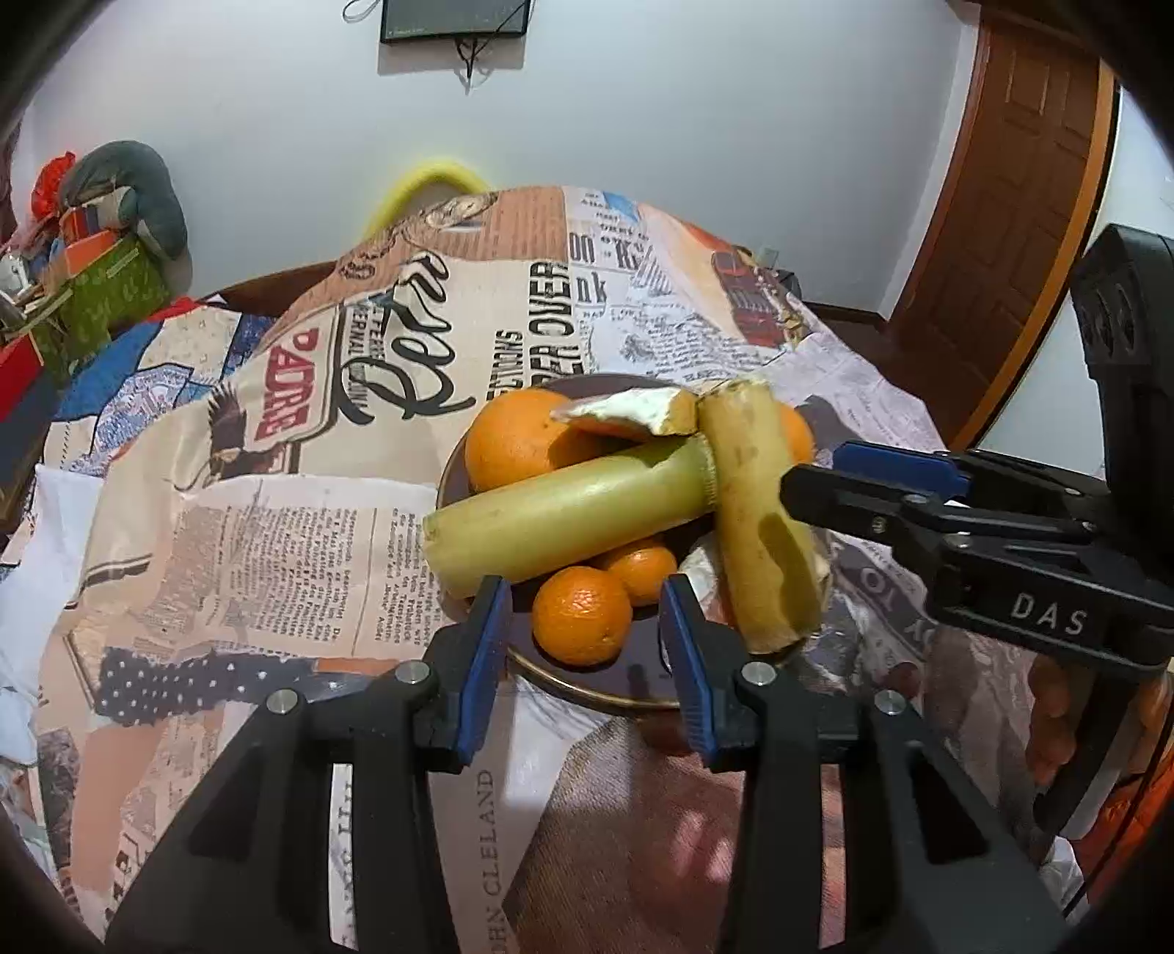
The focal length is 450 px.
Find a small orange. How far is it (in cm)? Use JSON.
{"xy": [580, 617], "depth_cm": 14.7}
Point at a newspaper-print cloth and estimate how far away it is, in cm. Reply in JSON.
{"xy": [246, 584], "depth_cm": 15.4}
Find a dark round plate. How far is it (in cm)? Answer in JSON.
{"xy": [633, 684], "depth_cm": 15.4}
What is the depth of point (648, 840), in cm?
11.6
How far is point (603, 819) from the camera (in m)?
0.12
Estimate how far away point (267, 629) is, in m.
0.14
